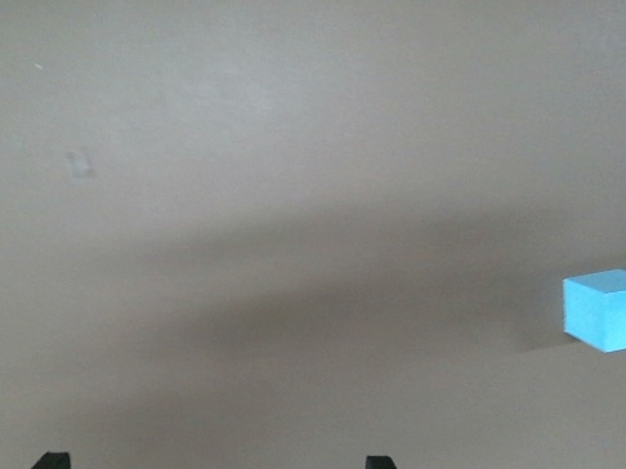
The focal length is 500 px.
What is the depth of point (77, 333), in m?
0.51
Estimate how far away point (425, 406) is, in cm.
54.8
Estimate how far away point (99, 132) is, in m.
0.47
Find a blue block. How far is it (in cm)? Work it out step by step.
Pixel: (612, 309)
Edges: (611, 269), (611, 352)
Apparent size = 352 - 269 = 83 px
Real size ≈ 8.5 cm
Depth = focal length * real size / apparent size = 500 * 8.5 / 83 = 51.2 cm
